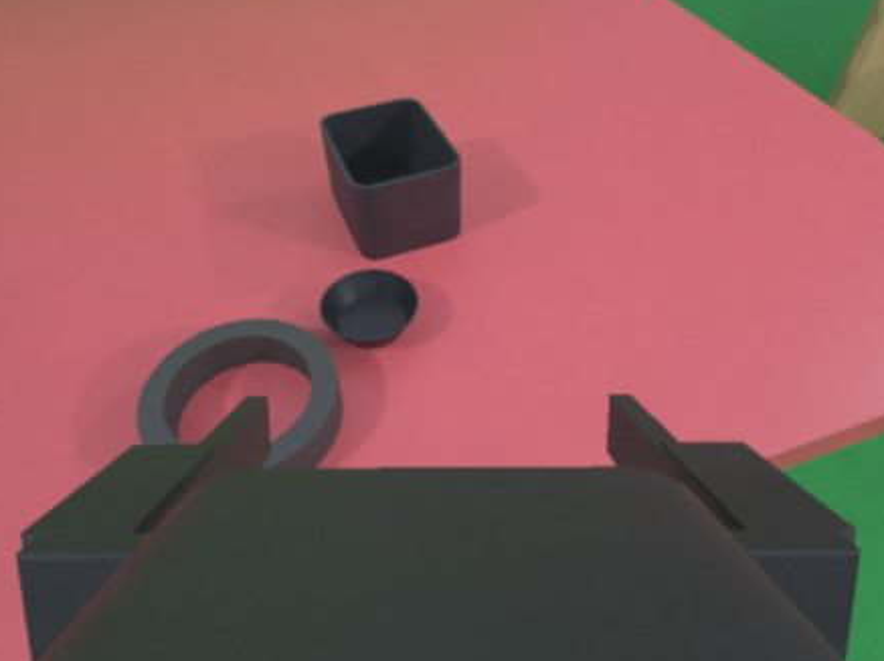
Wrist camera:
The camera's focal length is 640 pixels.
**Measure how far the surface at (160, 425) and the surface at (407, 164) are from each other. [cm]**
28 cm

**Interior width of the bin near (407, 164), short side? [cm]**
7 cm

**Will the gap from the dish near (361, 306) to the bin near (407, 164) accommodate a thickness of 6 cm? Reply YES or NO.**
NO

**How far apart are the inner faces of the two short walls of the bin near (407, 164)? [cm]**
9 cm

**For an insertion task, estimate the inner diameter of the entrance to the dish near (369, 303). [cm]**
6 cm

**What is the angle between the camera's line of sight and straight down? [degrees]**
42 deg

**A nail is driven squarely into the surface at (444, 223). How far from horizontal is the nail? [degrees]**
0 deg

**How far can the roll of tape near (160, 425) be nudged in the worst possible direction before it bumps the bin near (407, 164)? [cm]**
9 cm

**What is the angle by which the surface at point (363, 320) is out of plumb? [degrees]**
90 deg

